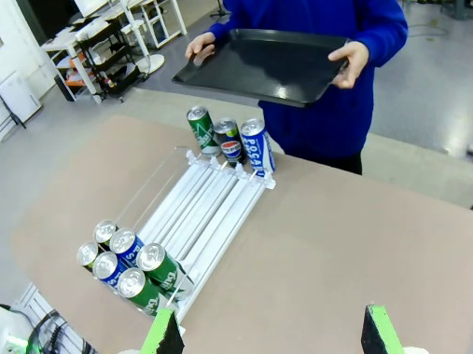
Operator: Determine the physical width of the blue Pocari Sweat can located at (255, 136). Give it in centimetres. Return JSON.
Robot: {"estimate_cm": 4.9}
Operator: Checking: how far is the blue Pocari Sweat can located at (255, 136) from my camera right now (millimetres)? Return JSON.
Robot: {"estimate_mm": 672}
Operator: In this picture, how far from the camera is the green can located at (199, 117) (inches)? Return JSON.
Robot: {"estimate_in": 28.8}
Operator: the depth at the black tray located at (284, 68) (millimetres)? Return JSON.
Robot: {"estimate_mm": 709}
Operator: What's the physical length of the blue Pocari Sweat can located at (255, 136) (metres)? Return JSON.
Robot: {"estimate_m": 0.118}
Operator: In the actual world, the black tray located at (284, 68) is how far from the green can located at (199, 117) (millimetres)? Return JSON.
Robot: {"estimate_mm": 219}
